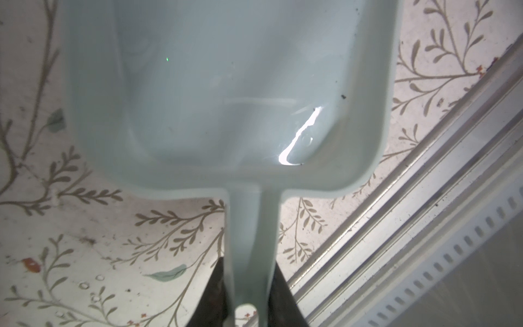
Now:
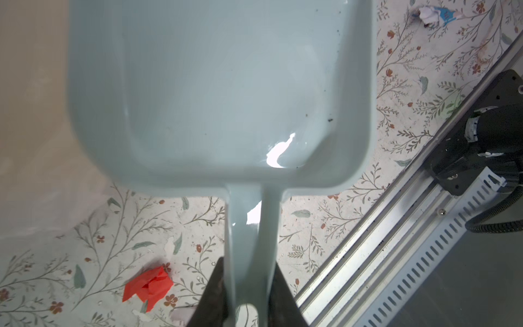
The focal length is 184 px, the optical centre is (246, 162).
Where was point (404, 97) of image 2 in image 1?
out of view
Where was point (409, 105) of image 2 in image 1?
out of view
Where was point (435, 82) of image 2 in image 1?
out of view
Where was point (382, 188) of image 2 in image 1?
[480, 71]
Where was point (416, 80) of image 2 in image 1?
out of view
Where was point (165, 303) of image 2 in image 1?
out of view
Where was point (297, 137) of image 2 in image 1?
moved
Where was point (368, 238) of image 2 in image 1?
[416, 188]
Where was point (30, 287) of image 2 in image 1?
out of view
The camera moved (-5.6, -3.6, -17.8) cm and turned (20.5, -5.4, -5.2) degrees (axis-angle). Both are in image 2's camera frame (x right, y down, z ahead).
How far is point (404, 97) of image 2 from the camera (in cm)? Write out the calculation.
Same point in image 1: out of view, so can't triangulate
Estimated depth ≈ 28.9 cm
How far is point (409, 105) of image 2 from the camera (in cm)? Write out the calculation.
Same point in image 1: out of view, so can't triangulate
Estimated depth ≈ 28.9 cm
